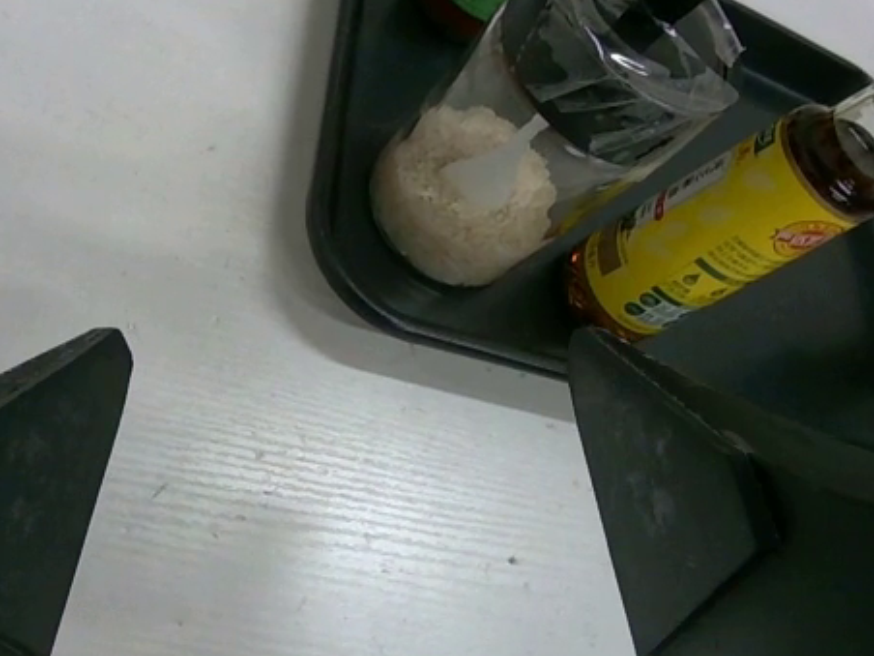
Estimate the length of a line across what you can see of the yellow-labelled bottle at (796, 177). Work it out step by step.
Actual size ≈ 3.6 cm
Edge pixels: (768, 128), (832, 239)
Size in pixels = √((832 - 768)² + (239 - 128)²) = 128 px
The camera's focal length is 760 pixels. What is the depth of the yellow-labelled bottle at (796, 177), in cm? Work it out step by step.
Distance = focal length · actual size / size in pixels = 760 · 3.6 / 128 = 21.4 cm
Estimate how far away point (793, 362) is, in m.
0.331
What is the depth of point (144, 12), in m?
0.261
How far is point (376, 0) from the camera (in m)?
0.314
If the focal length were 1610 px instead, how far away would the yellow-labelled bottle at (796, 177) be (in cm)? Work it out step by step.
Distance = focal length · actual size / size in pixels = 1610 · 3.6 / 128 = 45.3 cm
